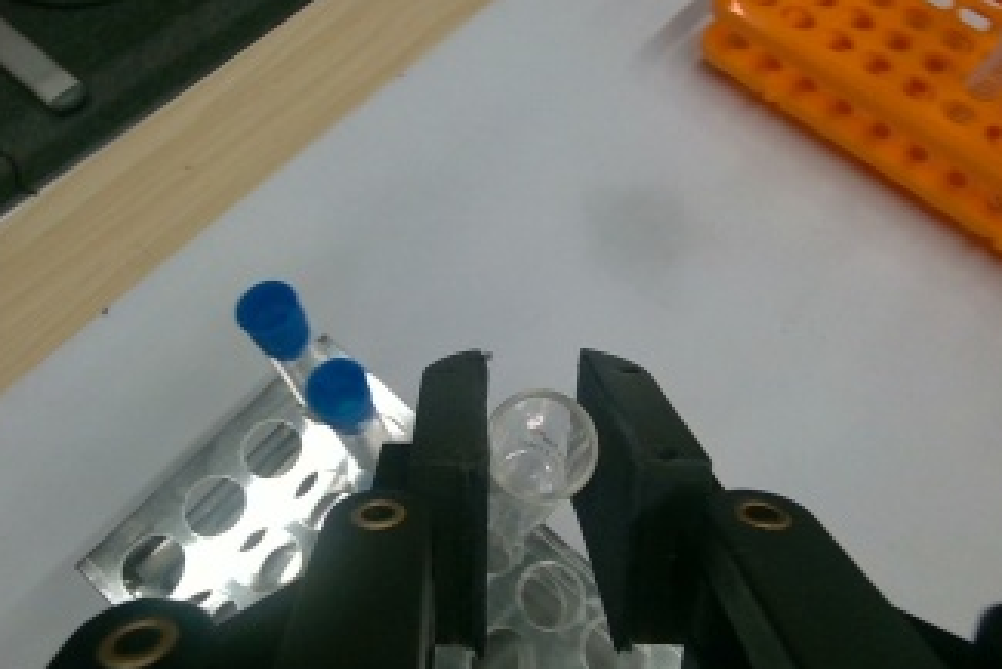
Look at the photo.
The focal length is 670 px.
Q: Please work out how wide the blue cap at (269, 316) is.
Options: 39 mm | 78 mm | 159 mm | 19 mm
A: 19 mm
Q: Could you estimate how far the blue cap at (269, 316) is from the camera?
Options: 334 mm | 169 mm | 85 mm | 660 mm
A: 169 mm
